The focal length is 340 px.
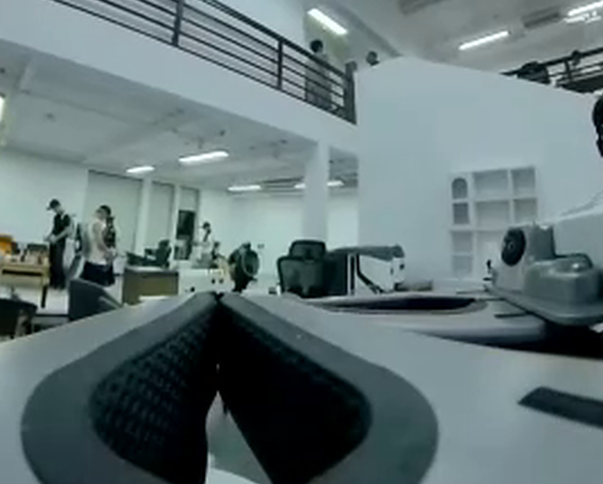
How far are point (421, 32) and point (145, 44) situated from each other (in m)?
6.895

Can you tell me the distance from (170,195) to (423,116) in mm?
4349

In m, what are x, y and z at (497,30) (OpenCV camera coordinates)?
(4.861, -4.410, 6.746)

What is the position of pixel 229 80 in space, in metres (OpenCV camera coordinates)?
(-0.706, -1.641, 3.196)

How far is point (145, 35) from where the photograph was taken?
2.418 meters

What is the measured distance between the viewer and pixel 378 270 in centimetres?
368.8

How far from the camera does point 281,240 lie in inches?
251.00

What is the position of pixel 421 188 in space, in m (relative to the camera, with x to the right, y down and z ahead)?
(1.536, -0.615, 4.440)

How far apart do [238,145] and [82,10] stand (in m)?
3.154

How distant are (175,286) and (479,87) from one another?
5183mm

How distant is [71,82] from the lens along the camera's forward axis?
2.688 m

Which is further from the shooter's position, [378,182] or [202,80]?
[378,182]

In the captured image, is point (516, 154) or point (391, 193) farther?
point (391, 193)

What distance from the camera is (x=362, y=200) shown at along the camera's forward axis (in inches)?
196.70

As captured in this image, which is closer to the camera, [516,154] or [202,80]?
[202,80]

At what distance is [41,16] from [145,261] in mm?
4386

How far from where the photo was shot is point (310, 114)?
4.242 metres

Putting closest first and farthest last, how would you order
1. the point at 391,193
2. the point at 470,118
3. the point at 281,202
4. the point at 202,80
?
the point at 202,80
the point at 470,118
the point at 391,193
the point at 281,202

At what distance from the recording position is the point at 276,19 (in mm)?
4002

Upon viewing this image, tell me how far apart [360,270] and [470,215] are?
148.9 centimetres

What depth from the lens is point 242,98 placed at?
3.368 meters

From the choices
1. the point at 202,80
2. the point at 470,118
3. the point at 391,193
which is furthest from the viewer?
the point at 391,193

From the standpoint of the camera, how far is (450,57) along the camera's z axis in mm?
7441
